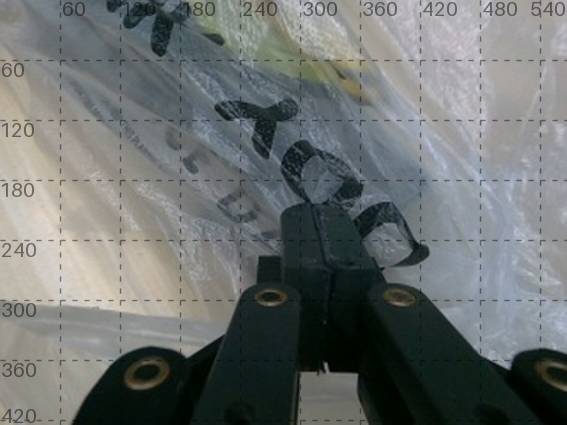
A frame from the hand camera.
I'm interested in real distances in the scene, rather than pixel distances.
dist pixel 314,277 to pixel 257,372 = 2.9 centimeters.
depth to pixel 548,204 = 18.0 centimeters.
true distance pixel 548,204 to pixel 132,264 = 19.1 centimeters.
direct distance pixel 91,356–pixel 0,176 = 9.9 centimeters.
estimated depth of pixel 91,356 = 14.9 centimeters.
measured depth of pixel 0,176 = 18.0 centimeters.
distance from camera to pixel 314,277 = 7.9 centimeters.
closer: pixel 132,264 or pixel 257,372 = Pixel 257,372.
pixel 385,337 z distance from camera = 6.4 centimeters.
